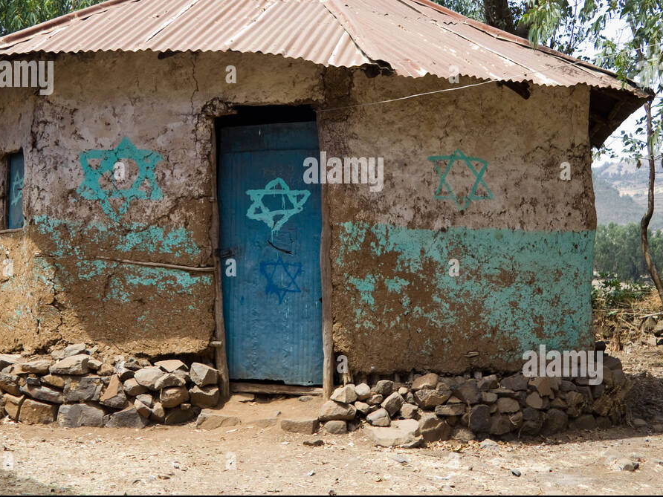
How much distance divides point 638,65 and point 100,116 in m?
4.61

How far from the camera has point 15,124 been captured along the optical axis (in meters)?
6.87

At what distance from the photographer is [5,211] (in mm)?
7117

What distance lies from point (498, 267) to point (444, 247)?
511 millimetres

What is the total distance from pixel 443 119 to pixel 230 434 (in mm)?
3039

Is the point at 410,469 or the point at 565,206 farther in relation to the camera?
the point at 565,206

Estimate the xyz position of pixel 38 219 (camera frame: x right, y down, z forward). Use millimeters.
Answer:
(-2453, -245, 6484)

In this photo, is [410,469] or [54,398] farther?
[54,398]

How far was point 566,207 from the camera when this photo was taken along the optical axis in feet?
22.1

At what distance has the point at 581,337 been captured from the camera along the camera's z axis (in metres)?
6.76

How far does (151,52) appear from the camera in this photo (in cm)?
631

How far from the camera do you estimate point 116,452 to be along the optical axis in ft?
18.3

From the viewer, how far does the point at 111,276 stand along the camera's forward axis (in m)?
6.37

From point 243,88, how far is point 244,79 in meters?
0.07

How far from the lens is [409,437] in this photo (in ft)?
19.1

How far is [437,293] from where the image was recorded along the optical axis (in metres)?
6.26

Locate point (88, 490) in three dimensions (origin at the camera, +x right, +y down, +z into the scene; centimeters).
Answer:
(-143, 143, 465)

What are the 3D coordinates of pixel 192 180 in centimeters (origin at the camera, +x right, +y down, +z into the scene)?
(-113, -56, 629)

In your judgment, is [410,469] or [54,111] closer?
[410,469]

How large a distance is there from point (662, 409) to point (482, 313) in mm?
2685

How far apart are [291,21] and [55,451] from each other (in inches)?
149
